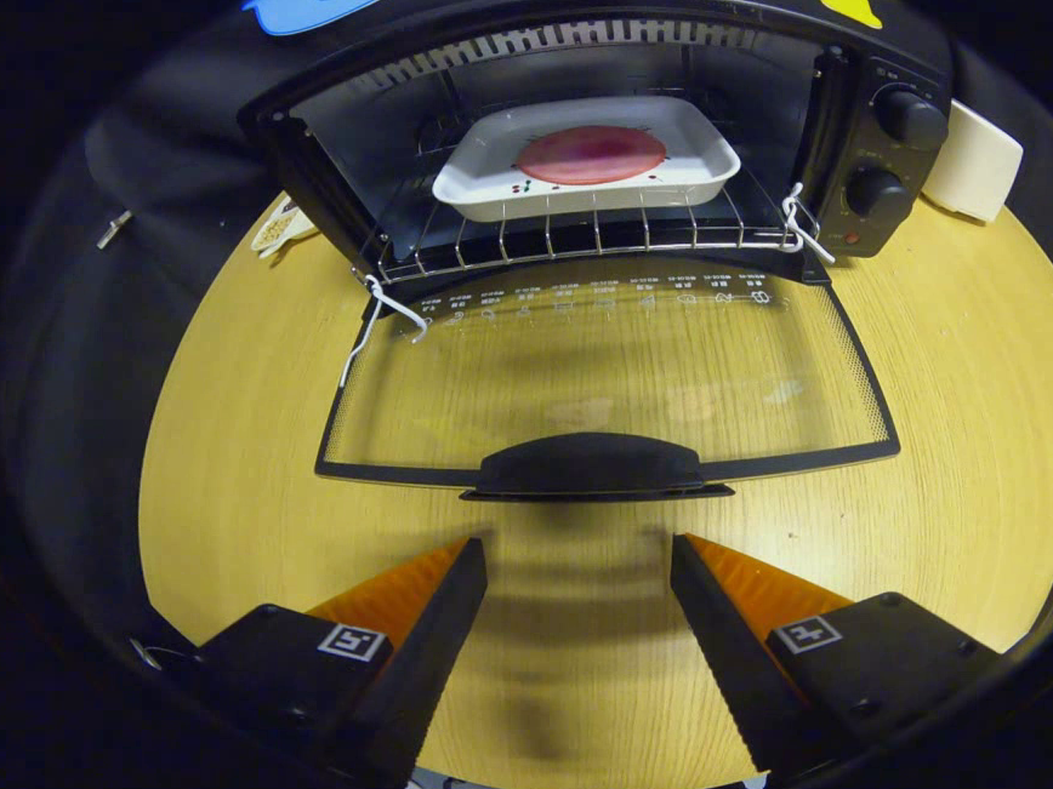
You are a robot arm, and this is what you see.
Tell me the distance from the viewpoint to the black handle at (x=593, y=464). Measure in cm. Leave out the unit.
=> 15.8
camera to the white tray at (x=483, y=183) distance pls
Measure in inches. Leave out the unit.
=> 7.3
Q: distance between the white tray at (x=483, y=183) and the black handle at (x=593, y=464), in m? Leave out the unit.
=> 0.175
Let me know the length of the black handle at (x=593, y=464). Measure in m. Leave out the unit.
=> 0.093
